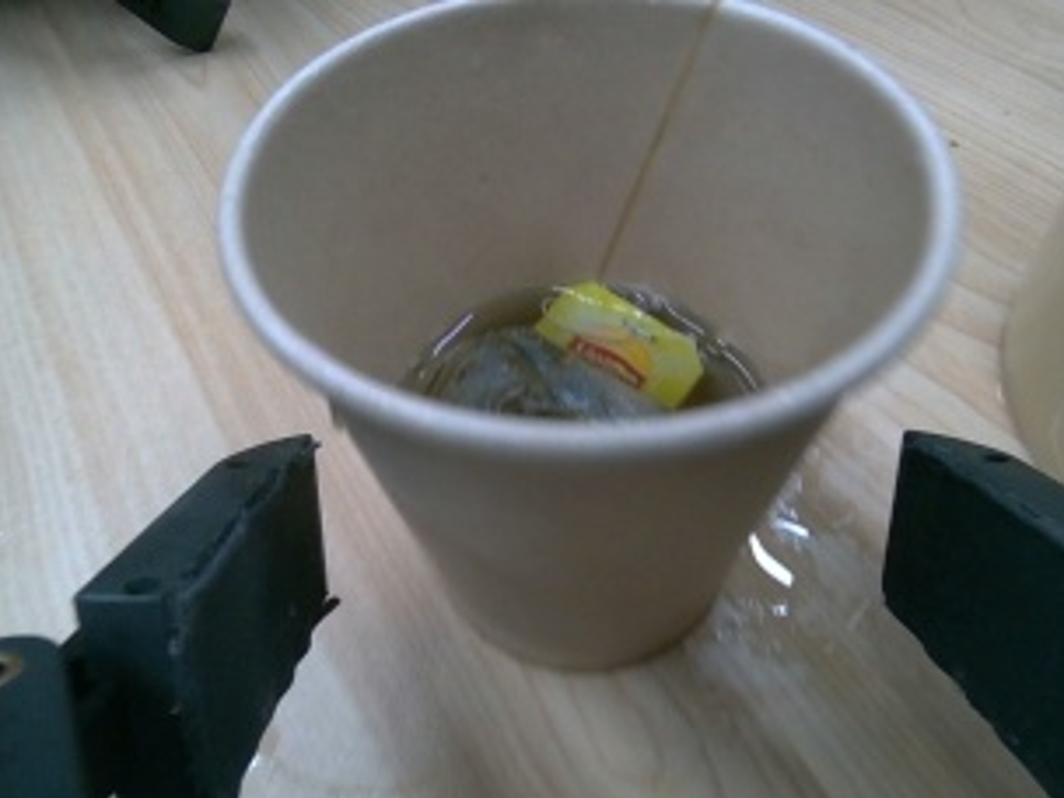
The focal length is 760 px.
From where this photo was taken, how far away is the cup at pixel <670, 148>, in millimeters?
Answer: about 118 mm
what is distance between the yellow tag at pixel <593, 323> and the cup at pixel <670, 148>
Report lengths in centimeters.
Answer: about 3 cm
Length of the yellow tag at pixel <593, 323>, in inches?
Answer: about 1 in
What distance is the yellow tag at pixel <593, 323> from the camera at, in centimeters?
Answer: about 12 cm
